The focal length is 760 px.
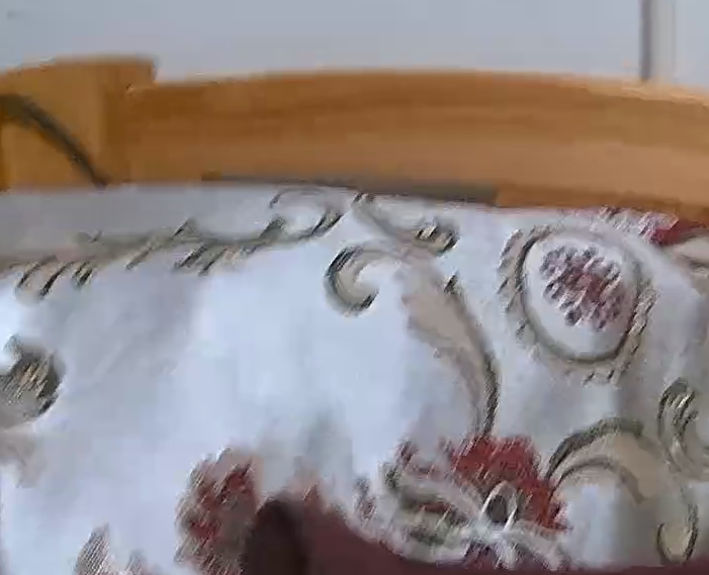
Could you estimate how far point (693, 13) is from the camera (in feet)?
1.243

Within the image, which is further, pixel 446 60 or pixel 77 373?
pixel 446 60

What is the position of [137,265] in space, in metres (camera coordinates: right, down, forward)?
(-0.072, -0.009, 0.246)

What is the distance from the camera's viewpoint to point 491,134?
0.375 m

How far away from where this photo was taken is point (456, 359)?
0.844ft

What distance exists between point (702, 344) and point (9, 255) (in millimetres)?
273

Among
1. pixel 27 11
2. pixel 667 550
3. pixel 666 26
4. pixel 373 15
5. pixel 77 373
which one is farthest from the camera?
pixel 27 11

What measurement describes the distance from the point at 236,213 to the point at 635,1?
263 mm

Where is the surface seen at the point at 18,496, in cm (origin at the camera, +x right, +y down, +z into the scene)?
(-7.9, 4.6, 16.0)

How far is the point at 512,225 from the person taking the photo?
318 millimetres

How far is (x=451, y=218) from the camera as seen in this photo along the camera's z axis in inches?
12.41

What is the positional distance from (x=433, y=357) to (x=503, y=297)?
4.4 centimetres

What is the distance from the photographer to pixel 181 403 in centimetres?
20.5

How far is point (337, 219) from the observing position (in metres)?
0.292

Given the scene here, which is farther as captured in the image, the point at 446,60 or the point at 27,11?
the point at 27,11

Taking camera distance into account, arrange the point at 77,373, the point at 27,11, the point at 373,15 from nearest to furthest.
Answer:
1. the point at 77,373
2. the point at 373,15
3. the point at 27,11

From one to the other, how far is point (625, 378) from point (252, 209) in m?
0.156

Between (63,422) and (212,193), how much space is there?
0.141 metres

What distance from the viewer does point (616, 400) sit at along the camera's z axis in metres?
0.272

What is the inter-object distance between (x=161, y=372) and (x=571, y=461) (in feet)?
0.456

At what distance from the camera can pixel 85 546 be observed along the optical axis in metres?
0.159

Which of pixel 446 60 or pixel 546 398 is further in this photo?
pixel 446 60

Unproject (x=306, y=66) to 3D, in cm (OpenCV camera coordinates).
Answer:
(-2.7, -13.5, 44.6)
